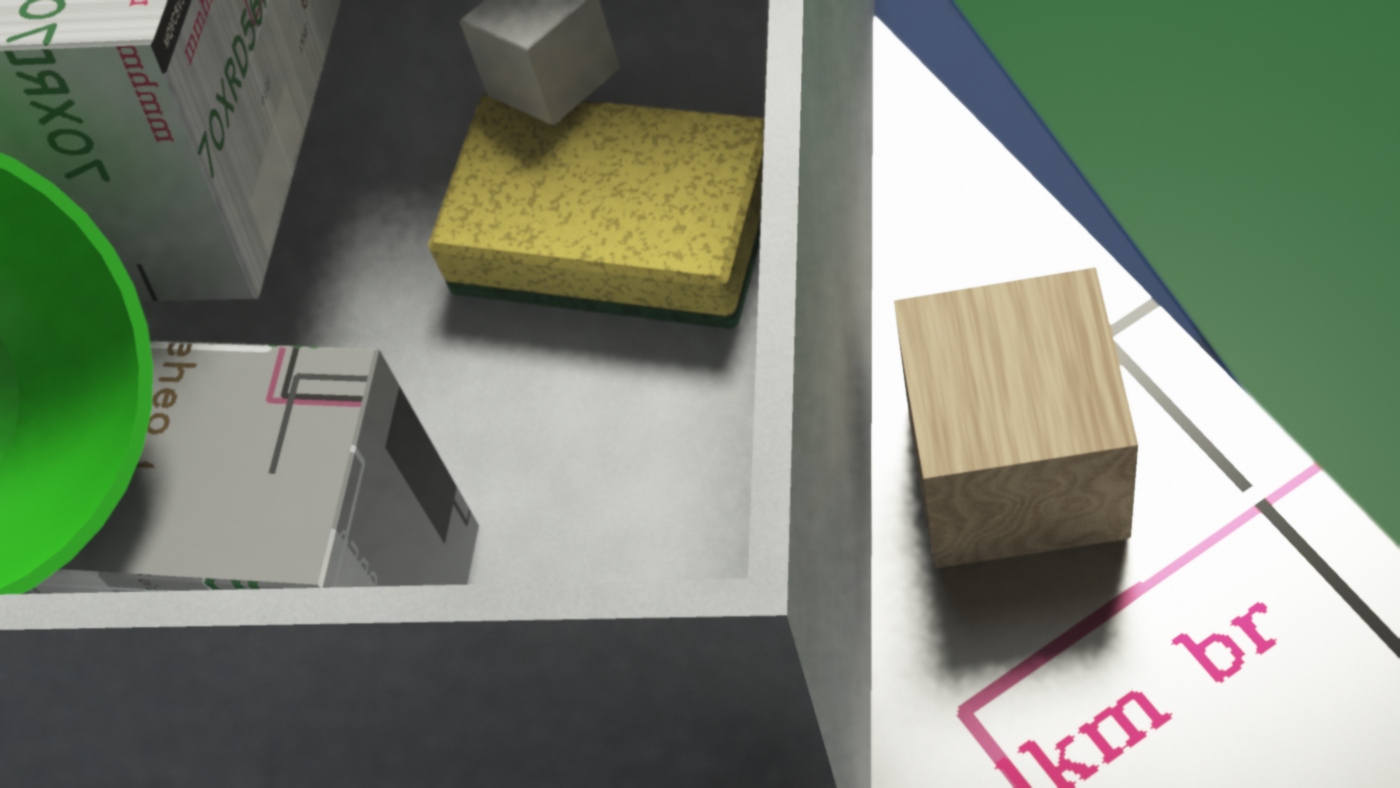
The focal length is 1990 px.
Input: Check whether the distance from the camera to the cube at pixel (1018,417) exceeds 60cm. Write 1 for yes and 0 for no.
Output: 0
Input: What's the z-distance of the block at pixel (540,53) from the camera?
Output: approximately 53.6cm
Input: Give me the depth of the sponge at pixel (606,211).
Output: approximately 54.0cm
